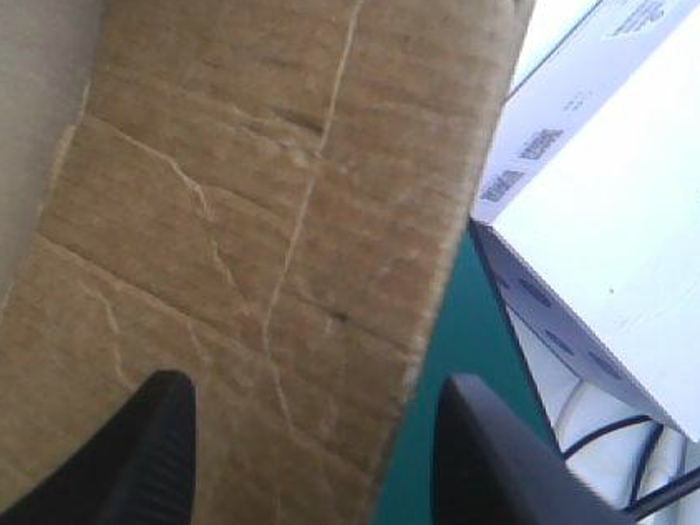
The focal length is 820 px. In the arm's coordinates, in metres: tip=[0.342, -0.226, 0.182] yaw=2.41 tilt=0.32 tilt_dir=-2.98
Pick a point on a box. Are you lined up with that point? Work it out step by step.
Box: at (657, 231)
Where the gripper would land: (229, 280)
Gap right in the image ≈ 0.135 m
Gap up in the image ≈ 0.014 m
Image right, in the arm's axes = (cos(yaw), sin(yaw)) = (cos(2.41), sin(2.41)) = (-0.744, 0.668)
Image up, in the arm's axes = (-sin(yaw), cos(yaw)) = (-0.668, -0.744)
Move = gap right × image right + gap up × image up = 0.135 × (-0.744, 0.668) + 0.014 × (-0.668, -0.744) = (-0.110, 0.080) m
Target = tip + move = (0.342, -0.226) + (-0.110, 0.080) = (0.232, -0.146) m
Length of the move = √((-0.110)² + 0.080²) = 0.136 m
Lined up (within 0.02 m)? 0.136 ≥ 0.02, so no
